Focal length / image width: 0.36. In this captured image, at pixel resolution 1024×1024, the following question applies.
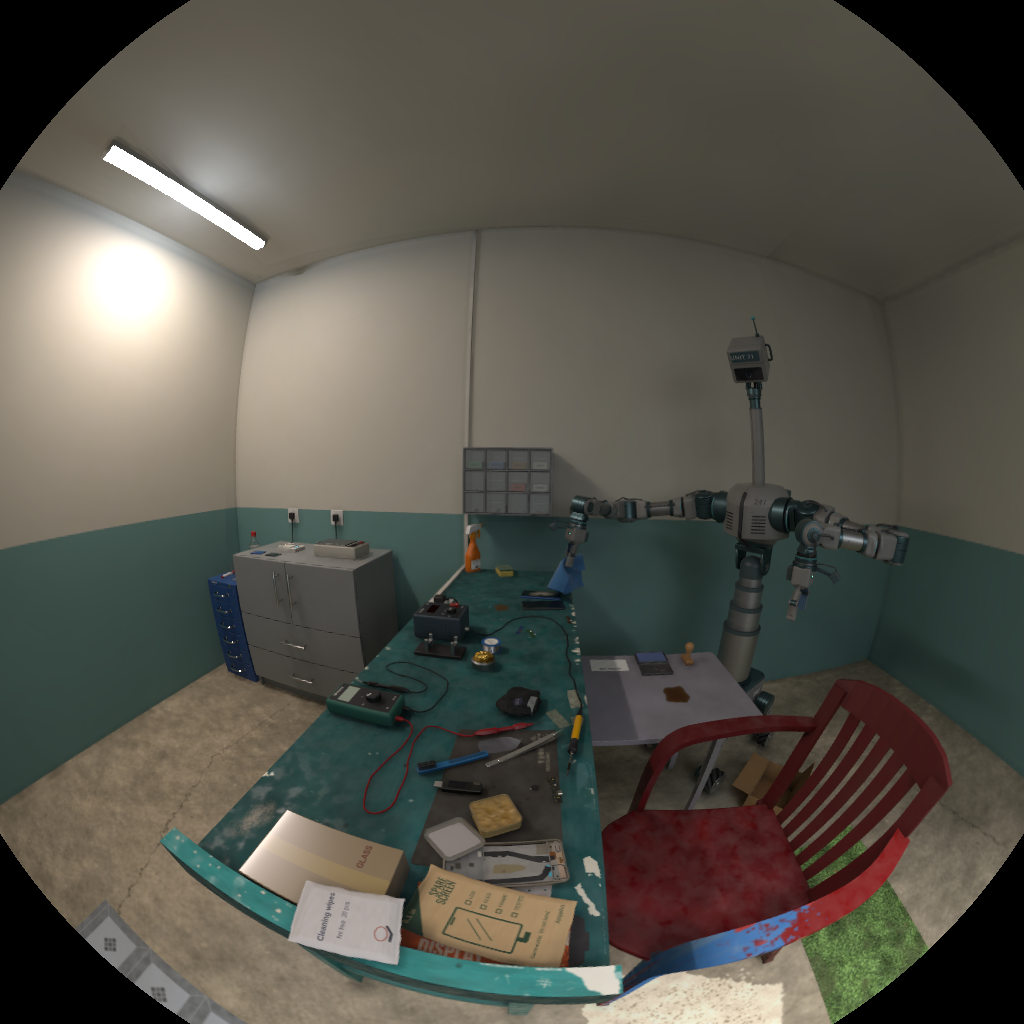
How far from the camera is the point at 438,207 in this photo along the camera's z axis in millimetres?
1379

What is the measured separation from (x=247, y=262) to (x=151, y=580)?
1.99 metres

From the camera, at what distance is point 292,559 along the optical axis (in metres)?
1.53

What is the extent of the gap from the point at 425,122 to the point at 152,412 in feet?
6.23

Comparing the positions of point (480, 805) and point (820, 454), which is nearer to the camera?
point (480, 805)

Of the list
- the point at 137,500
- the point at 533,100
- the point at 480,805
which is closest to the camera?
the point at 480,805

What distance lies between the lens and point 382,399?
5.827ft

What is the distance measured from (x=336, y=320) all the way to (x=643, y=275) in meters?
1.73

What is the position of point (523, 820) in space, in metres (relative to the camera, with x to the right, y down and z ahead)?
(0.016, 0.434, 0.384)

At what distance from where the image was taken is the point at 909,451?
52.79 inches

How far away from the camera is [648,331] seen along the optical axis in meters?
1.59

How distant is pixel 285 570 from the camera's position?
147.8cm

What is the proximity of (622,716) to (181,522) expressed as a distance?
7.681ft

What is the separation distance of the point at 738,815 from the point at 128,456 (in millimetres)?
2739

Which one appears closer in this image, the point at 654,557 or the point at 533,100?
the point at 533,100

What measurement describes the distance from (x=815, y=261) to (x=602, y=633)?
2.59m

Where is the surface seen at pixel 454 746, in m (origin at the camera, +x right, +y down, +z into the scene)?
(-0.101, 0.414, 0.546)

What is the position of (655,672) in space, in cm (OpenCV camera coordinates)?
(47.0, 52.5, 105.1)

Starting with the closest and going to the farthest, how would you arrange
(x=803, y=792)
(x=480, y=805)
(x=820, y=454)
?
(x=480, y=805) → (x=803, y=792) → (x=820, y=454)

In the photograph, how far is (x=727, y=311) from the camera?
59.91 inches

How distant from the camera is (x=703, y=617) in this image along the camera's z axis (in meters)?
1.72

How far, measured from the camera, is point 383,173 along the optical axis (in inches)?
41.78

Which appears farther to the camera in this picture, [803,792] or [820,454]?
[820,454]
